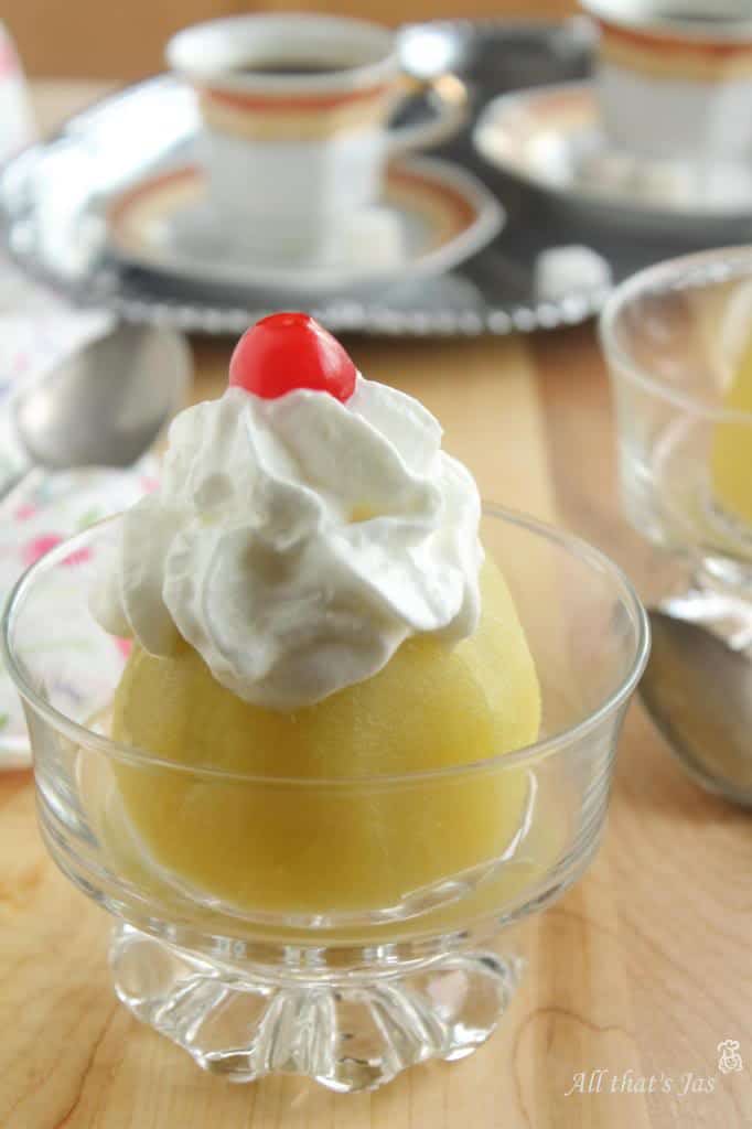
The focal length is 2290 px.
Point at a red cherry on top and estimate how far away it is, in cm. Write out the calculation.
Pixel: (291, 359)
Edge pixels: (234, 353), (355, 367)
Apparent size = √((355 − 234)² + (367 − 353)²) = 122 px
True size ≈ 2.0 cm
Depth = focal length × true size ÷ apparent size = 2290 × 2.0 ÷ 122 = 37.5 cm
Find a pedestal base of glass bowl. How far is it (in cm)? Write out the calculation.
Pixel: (313, 1012)
Edge pixels: (120, 998), (496, 1022)
Apparent size = √((496 − 120)² + (1022 − 998)²) = 377 px
True size ≈ 6.7 cm
Depth = focal length × true size ÷ apparent size = 2290 × 6.7 ÷ 377 = 40.7 cm
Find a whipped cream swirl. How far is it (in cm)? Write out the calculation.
Pixel: (298, 543)
Edge pixels: (92, 597), (477, 498)
Apparent size = √((477 − 92)² + (597 − 498)²) = 398 px
True size ≈ 6.6 cm
Depth = focal length × true size ÷ apparent size = 2290 × 6.6 ÷ 398 = 38.0 cm
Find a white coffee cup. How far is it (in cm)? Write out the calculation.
Pixel: (299, 121)
Edge pixels: (182, 31), (380, 189)
Apparent size = √((380 − 182)² + (189 − 31)²) = 253 px
True size ≈ 7.4 cm
Depth = focal length × true size ÷ apparent size = 2290 × 7.4 ÷ 253 = 67.0 cm
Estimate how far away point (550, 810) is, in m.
0.39
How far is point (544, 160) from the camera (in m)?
0.75
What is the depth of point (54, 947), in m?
0.42
